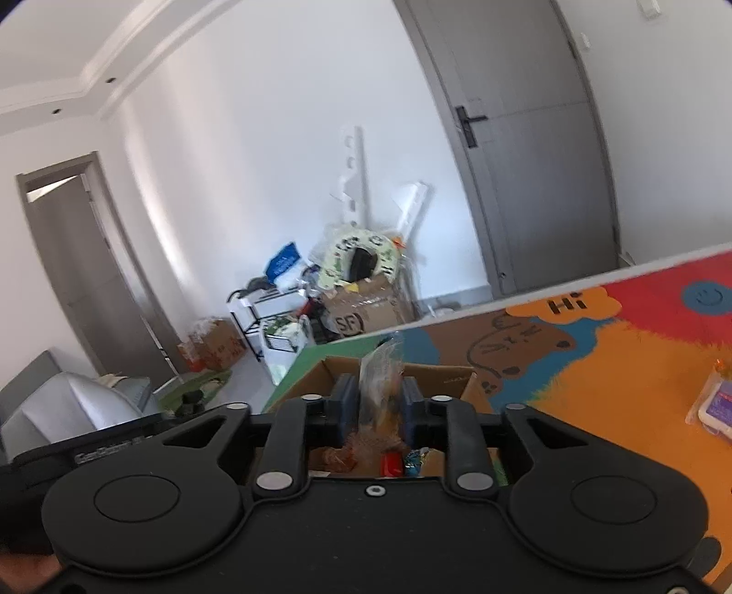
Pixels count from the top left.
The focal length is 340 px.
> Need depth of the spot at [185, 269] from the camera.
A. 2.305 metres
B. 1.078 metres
A
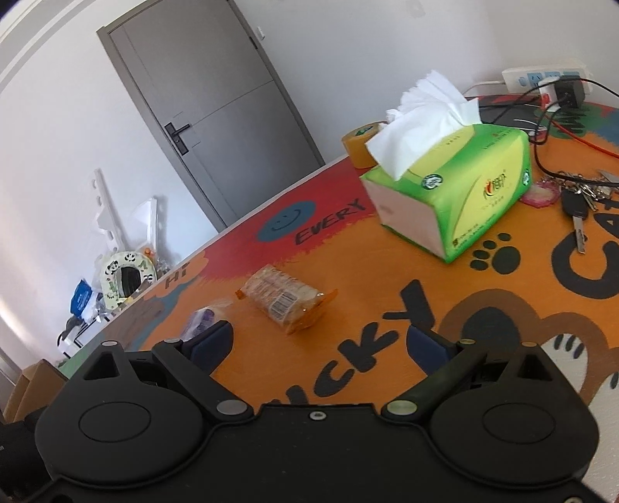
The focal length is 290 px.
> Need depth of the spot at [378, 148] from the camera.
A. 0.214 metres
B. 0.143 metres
A
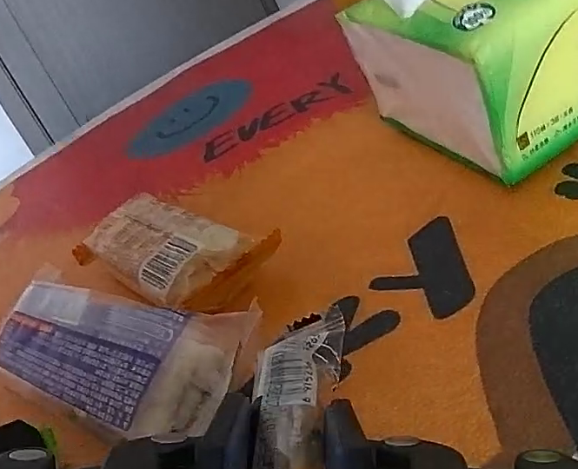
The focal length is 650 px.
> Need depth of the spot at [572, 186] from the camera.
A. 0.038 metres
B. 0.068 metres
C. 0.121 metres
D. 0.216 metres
D
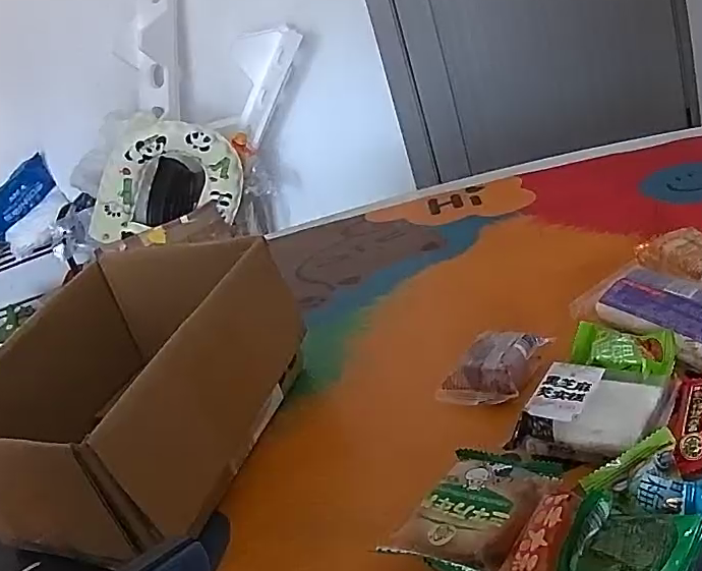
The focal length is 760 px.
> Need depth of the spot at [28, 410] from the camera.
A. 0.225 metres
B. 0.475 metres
B
